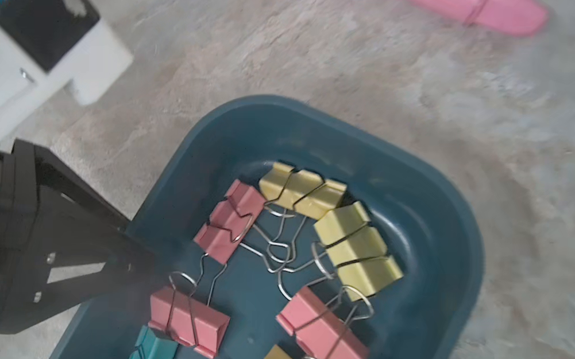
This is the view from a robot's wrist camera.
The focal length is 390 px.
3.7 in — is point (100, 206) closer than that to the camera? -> no
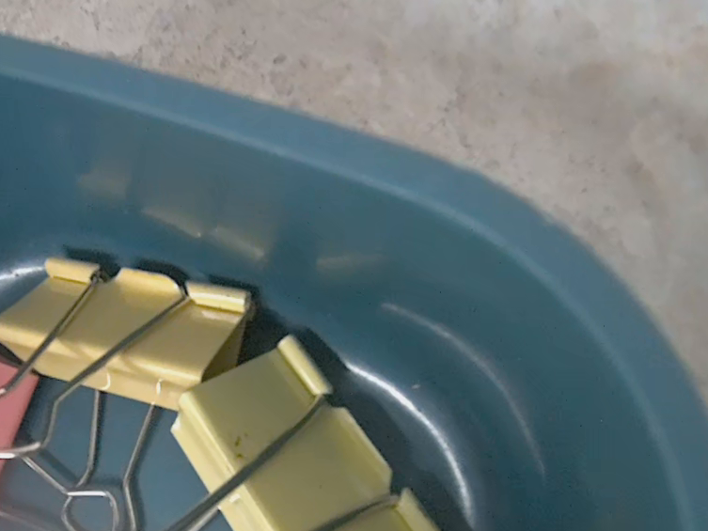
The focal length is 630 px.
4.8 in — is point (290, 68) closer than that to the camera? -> no
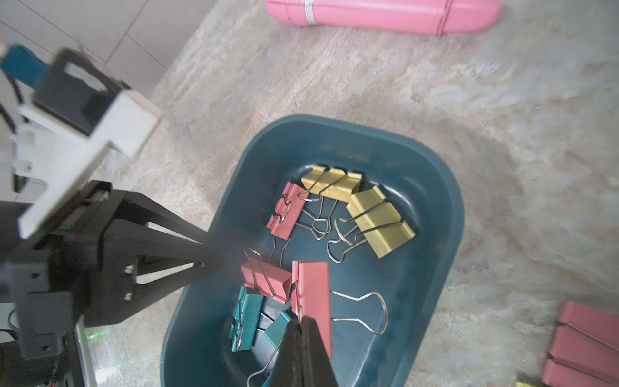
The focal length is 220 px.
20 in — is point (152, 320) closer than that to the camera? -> yes
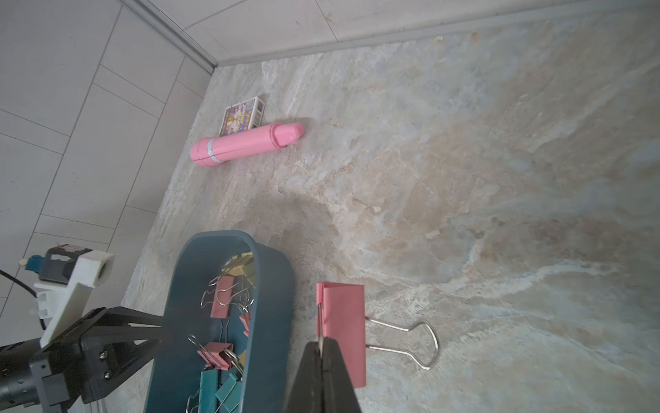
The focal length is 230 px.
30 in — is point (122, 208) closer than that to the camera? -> yes
